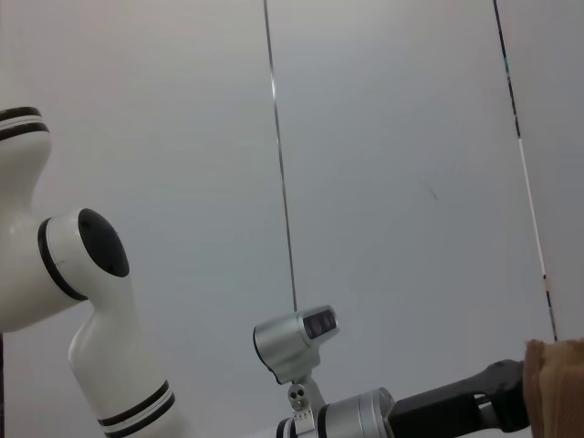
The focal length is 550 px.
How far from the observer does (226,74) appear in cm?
83.4

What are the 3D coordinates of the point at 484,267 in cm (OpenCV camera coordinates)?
(29.0, 7.4, 86.7)

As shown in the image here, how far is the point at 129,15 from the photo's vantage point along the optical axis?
2.689 ft

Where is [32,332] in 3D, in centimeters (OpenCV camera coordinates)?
(-35.1, 14.8, 73.6)

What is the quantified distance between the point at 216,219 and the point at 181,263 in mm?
81

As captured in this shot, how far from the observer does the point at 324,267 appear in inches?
32.58

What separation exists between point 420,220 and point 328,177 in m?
0.16

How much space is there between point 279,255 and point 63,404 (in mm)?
349

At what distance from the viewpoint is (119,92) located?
80.6 centimetres

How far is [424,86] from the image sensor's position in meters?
0.89

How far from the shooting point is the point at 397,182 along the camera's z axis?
86.6 cm

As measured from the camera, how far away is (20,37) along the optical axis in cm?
79.5

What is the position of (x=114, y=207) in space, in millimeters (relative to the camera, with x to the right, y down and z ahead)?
(-260, -18, 785)

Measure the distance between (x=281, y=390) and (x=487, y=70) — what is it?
60.4cm

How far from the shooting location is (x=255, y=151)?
32.64 inches

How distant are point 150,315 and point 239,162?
25.3cm

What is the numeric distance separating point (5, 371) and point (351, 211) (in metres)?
0.52

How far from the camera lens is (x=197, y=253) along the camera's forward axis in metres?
0.80
